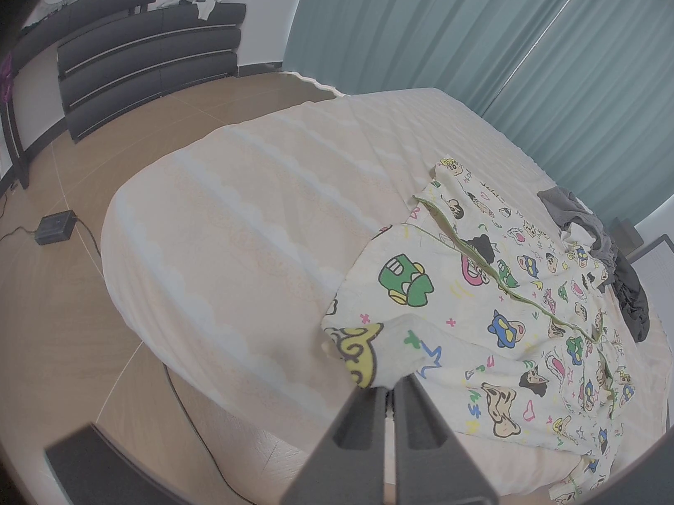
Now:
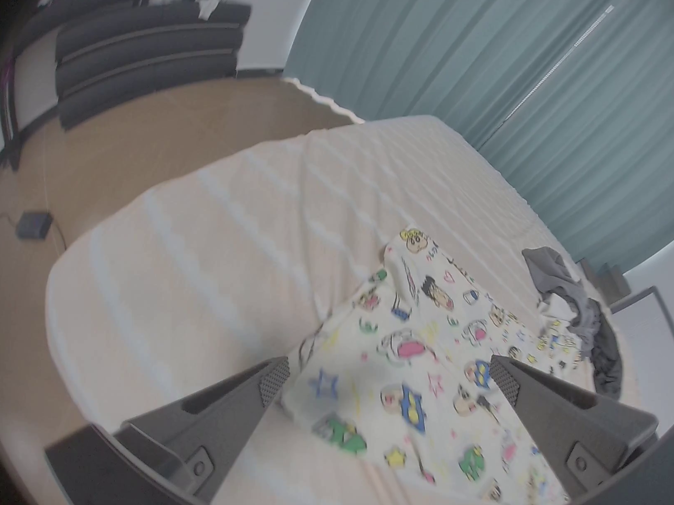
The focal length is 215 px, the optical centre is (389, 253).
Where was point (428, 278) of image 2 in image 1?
[469, 194]
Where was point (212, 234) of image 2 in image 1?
[301, 146]
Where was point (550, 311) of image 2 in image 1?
[571, 237]
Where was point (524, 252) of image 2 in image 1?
[538, 193]
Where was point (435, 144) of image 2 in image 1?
[445, 109]
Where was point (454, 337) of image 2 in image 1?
[501, 234]
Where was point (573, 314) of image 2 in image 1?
[593, 239]
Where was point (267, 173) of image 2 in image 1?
[328, 115]
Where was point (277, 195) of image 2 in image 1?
[342, 128]
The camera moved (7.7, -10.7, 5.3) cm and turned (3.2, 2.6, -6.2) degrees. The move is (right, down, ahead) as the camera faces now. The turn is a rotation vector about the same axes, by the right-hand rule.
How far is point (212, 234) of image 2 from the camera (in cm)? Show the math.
Same point in image 1: (301, 146)
Lens distortion: too large to triangulate
Estimated depth ≈ 17.9 cm
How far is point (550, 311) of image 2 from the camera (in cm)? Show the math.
Same point in image 1: (571, 237)
Lens distortion: too large to triangulate
Estimated depth ≈ 44.4 cm
